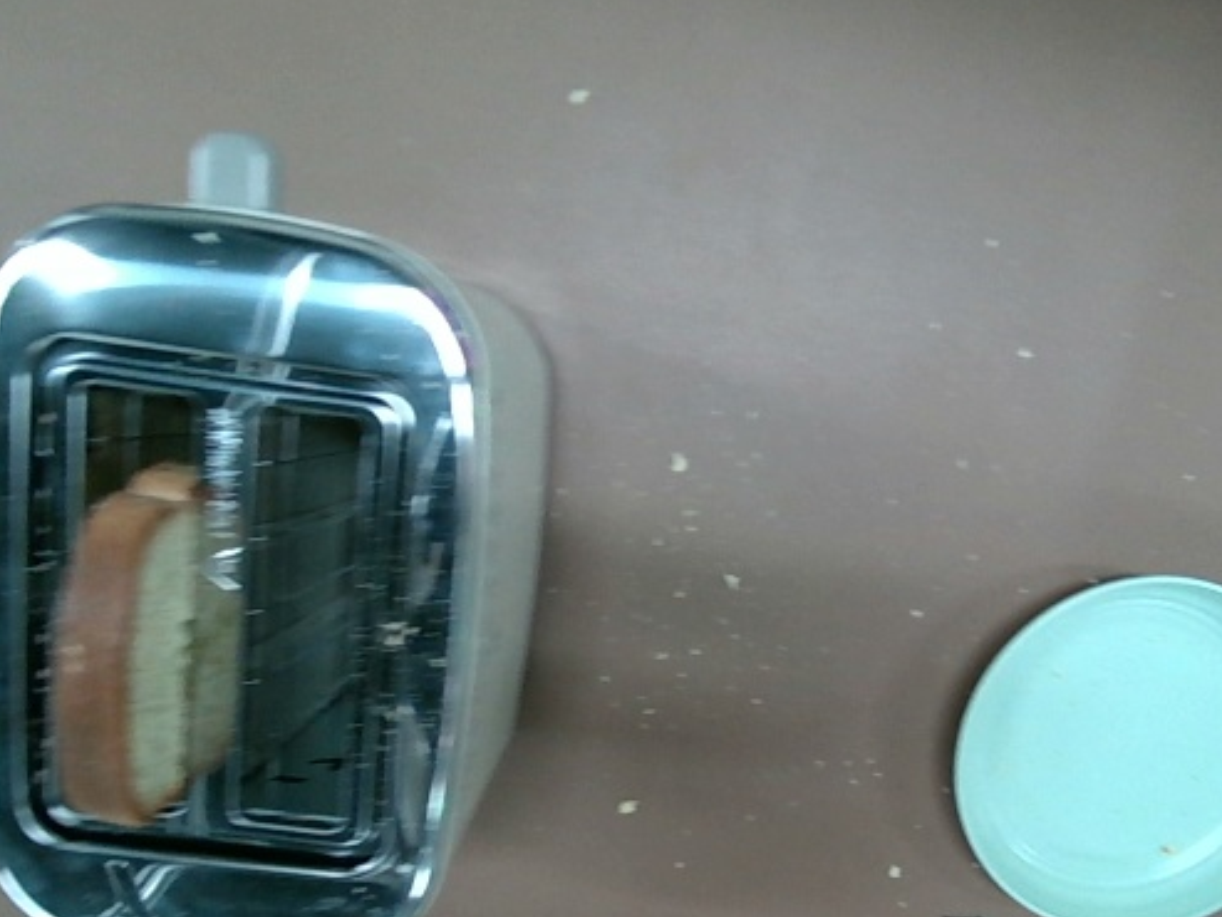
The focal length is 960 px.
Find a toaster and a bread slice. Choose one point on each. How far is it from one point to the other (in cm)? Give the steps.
Toaster: at (350, 397), depth ~ 29.1 cm
Bread slice: at (147, 628), depth ~ 26.9 cm
Difference in the image plane ~ 8.5 cm
Depth difference = 29.1 - 26.9 = 2.2 cm
Distance = sqrt(difference in the image plane**2 + depth difference**2) = sqrt(8.5**2 + 2.2**2) = 8.8 cm
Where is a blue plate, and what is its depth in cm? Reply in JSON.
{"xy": [1143, 737], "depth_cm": 51.8}
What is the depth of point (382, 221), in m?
0.46
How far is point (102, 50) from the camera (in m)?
0.43
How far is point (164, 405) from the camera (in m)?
0.30
